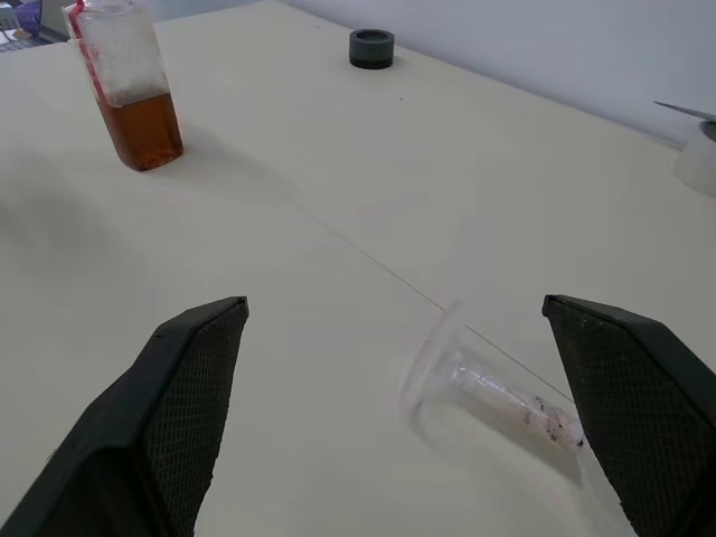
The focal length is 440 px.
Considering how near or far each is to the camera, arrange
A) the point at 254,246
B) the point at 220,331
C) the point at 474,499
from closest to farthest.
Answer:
the point at 220,331
the point at 474,499
the point at 254,246

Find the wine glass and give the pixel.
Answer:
(482, 386)

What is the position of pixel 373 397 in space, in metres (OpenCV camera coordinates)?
(0.012, 0.077, 0.265)

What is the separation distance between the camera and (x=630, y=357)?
7.2 centimetres

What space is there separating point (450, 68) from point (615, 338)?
67.8 centimetres

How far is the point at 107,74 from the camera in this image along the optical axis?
1.193 feet

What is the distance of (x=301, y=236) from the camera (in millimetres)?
368

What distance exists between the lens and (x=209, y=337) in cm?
7.8

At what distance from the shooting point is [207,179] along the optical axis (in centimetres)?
42.4

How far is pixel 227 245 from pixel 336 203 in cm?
10.7

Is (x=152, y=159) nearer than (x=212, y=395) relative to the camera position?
No

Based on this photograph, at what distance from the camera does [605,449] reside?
0.259ft

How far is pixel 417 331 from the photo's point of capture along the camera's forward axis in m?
0.304

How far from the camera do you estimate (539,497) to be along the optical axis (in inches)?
8.92

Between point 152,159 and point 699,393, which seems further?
point 152,159

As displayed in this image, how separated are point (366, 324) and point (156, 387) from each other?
0.249 meters

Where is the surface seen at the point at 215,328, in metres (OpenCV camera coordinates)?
(-0.025, 0.011, 0.082)

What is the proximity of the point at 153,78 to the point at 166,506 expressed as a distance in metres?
0.414
